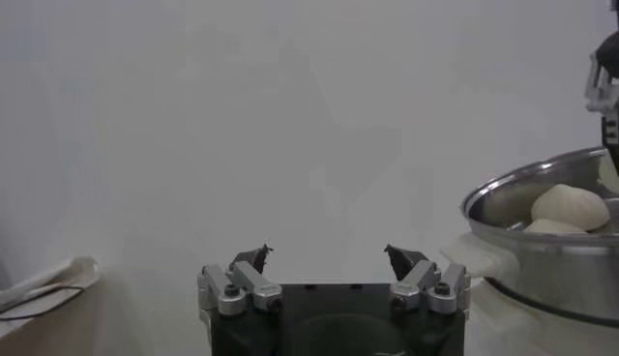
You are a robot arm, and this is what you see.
How far does the point at (287, 172) lie from the point of view of this shot (centimeters)?
66.2 centimetres
More than 30 centimetres between the camera and the point at (16, 311)?
yes
the depth at the point at (519, 35) (centimeters)?
62.3 centimetres
The point at (187, 307) is how far from the camera (centimeters)?
70.5 centimetres
In this photo, does the point at (444, 105) lie less than 30 centimetres from the point the shot was taken from?
no
What depth would a depth sensor at the camera report for the point at (454, 187) (centimeters)?
67.0 centimetres
